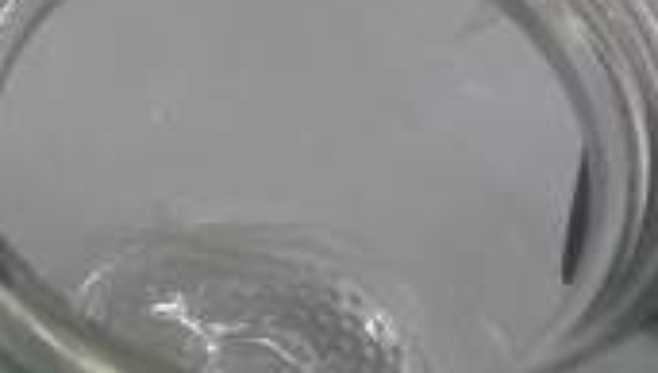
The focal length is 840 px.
i need the depth for pixel (217, 267)
Use cm. No need to be exact. Leave out the unit.

18

Find the empty jar. Give the pixel, then the depth in cm.

(321, 159), 21cm

What is the distance between pixel (405, 217) and pixel (329, 221), measured point to point, in cm? No need to be exact. Leave out the unit.

2

